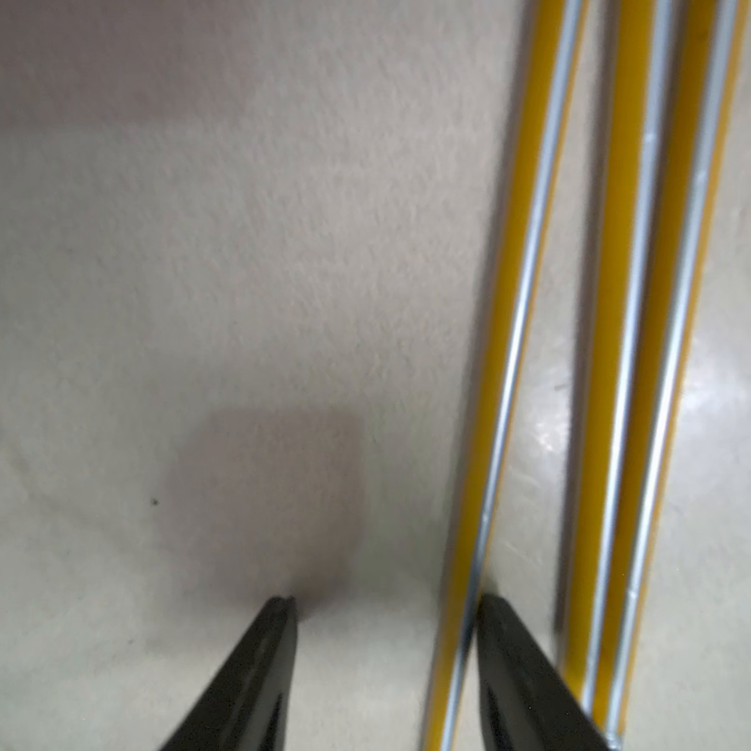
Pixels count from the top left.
<question>For pointing straight at the outermost yellow pencil at [501, 336], is the needed shift up or down in the camera frame?</question>
<answer>In this camera frame, the fingers aim at the outermost yellow pencil at [501, 336] once they move up.</answer>
<question>Lateral offset, tool tip to the outermost yellow pencil at [501, 336]?</question>
<answer>Relative to the jaws, the side-to-side position of the outermost yellow pencil at [501, 336] is 1.8 cm to the right.</answer>
